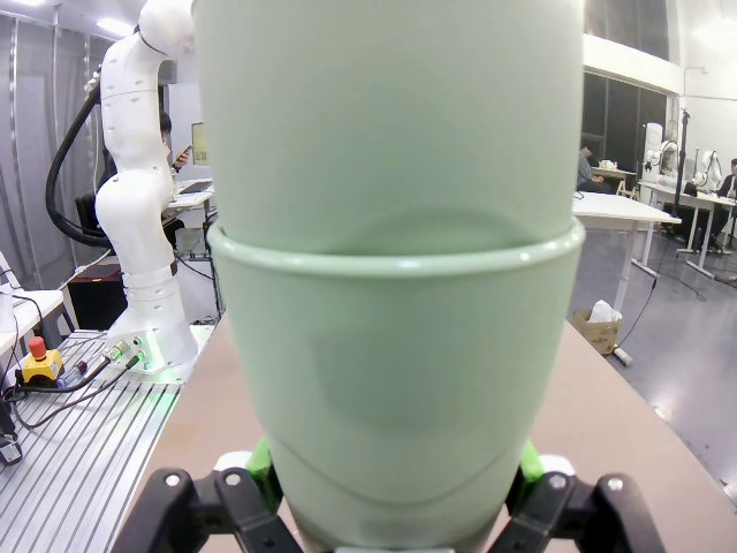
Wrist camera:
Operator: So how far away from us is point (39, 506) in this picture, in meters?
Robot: about 0.415 meters
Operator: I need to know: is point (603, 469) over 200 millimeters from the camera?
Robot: yes
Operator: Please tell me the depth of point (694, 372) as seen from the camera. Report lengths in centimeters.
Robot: about 193.4 centimeters
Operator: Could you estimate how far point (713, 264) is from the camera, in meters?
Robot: about 3.822 meters
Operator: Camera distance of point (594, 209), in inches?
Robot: about 71.3 inches
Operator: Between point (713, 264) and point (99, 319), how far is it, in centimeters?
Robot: about 609.3 centimeters
